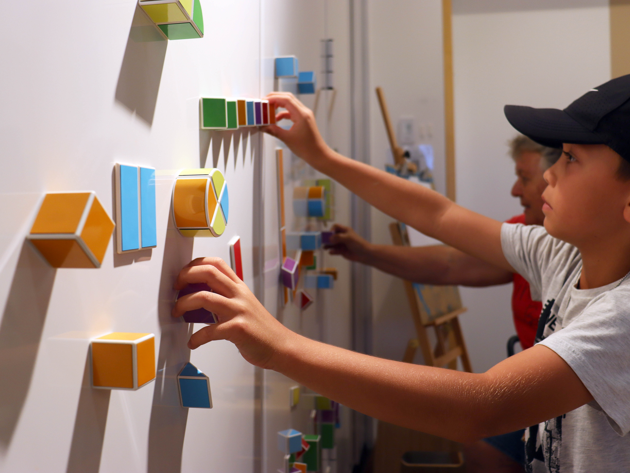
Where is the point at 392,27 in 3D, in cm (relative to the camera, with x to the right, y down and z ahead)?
(36, -96, 233)

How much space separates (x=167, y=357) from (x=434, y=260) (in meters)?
1.31

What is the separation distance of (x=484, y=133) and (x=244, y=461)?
212cm

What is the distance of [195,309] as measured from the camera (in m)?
0.50

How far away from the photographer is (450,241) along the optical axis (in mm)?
1069

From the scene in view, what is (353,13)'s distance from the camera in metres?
2.00

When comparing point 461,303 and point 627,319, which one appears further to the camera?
point 461,303

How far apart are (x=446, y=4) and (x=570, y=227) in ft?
6.11

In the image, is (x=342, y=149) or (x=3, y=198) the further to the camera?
(x=342, y=149)

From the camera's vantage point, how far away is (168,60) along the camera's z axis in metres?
0.47

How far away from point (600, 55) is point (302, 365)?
2504 millimetres

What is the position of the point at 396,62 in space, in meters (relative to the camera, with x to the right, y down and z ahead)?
(0.38, -0.80, 2.34)

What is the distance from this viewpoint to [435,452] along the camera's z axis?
2.02 meters

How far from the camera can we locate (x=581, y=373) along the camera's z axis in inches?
23.7

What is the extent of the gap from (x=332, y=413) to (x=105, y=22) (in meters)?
1.22

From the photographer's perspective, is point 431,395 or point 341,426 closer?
point 431,395

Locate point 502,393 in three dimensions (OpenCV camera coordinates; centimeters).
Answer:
(21, 18, 58)

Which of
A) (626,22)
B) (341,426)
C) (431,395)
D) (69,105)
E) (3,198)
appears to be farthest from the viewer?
(626,22)

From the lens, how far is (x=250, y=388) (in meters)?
0.77

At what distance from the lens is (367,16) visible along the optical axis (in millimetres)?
2329

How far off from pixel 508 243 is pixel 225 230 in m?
0.63

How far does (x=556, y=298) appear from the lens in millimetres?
887

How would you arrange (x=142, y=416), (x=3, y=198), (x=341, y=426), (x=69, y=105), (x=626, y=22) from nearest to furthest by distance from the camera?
(x=3, y=198)
(x=69, y=105)
(x=142, y=416)
(x=341, y=426)
(x=626, y=22)
